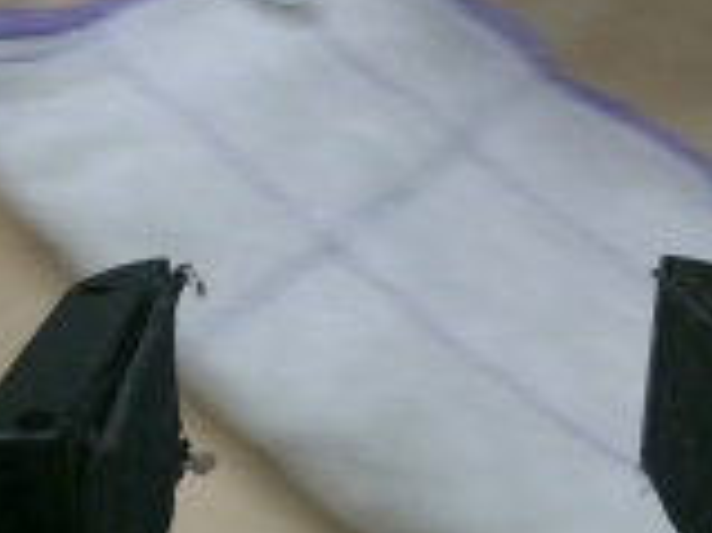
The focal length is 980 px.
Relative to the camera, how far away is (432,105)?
0.243 metres

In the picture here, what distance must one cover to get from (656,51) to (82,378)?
0.228 meters

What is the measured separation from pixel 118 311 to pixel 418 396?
0.361ft

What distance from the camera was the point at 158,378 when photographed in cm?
8.8

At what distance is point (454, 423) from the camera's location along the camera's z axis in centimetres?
18.9

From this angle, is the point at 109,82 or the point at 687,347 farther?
the point at 109,82

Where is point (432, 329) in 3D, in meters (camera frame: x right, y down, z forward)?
(0.016, 0.013, 0.201)

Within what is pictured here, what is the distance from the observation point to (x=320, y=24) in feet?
0.838

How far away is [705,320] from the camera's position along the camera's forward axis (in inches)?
3.54

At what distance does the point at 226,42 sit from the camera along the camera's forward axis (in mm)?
246

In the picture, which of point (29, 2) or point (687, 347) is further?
point (29, 2)

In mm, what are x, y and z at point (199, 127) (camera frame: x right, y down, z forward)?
(-37, -33, 228)

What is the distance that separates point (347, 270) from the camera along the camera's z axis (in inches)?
8.18

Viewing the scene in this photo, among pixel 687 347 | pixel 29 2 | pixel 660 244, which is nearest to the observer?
pixel 687 347

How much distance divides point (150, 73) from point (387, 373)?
99mm

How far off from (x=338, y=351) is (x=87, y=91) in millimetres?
91

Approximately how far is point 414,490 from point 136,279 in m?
0.098

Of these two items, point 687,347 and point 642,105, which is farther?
point 642,105

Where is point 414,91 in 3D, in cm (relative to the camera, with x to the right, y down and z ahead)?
(1.5, -4.4, 24.5)

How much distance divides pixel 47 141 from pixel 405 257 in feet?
0.281

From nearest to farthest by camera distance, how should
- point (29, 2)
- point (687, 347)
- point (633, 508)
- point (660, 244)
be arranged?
1. point (687, 347)
2. point (633, 508)
3. point (660, 244)
4. point (29, 2)

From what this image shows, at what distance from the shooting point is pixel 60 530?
0.069 metres

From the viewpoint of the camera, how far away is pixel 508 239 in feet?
0.720
